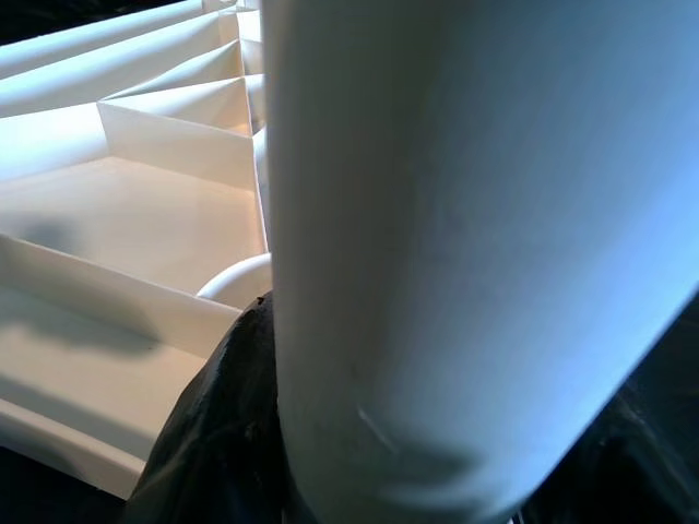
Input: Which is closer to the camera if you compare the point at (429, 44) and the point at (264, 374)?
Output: the point at (429, 44)
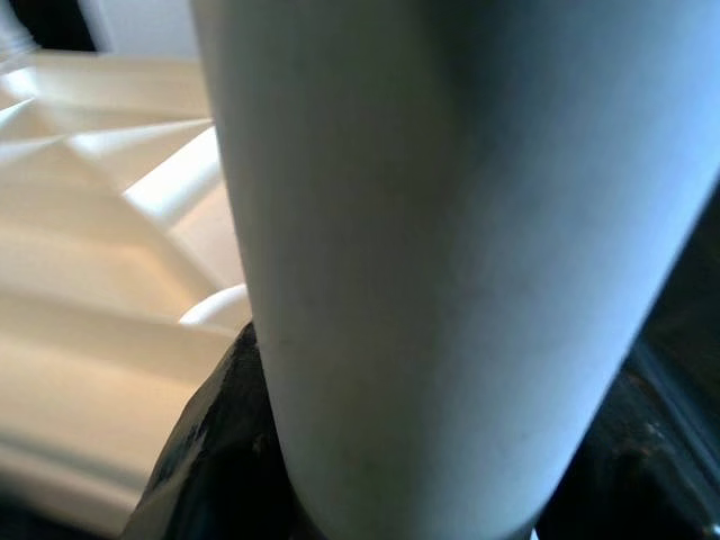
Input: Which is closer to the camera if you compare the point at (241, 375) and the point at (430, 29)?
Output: the point at (430, 29)
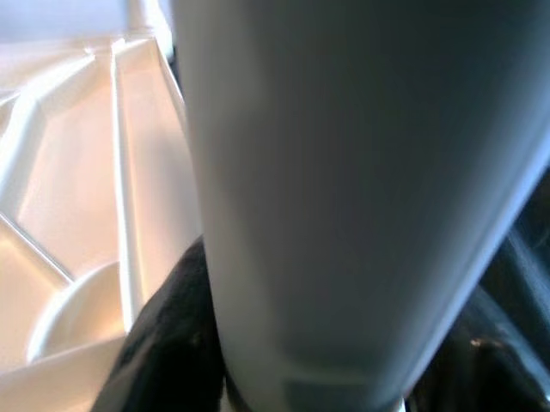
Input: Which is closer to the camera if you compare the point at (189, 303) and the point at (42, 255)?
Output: the point at (189, 303)
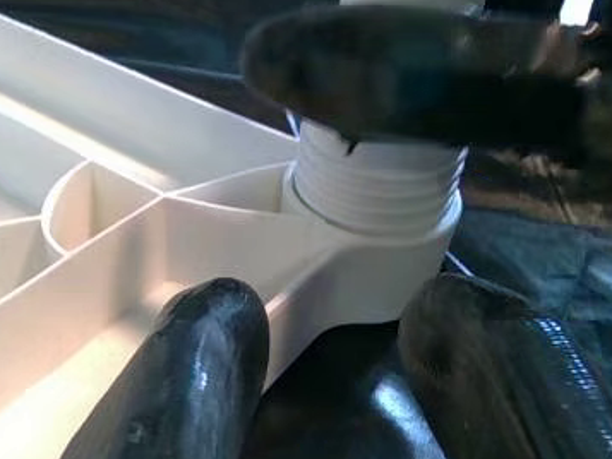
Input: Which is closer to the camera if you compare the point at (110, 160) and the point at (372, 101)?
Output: the point at (372, 101)
